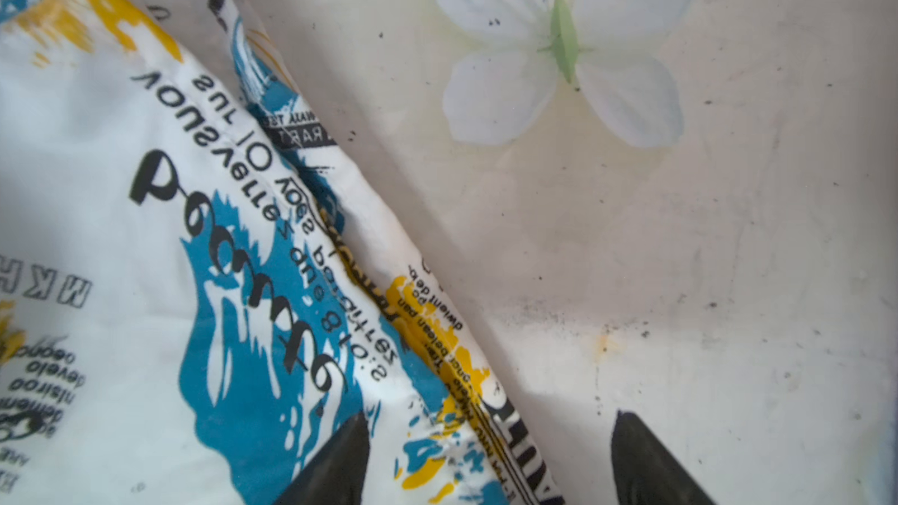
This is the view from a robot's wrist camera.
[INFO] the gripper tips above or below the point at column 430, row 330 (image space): below
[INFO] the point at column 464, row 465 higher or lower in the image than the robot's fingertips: lower
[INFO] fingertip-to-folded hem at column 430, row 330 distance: 39mm
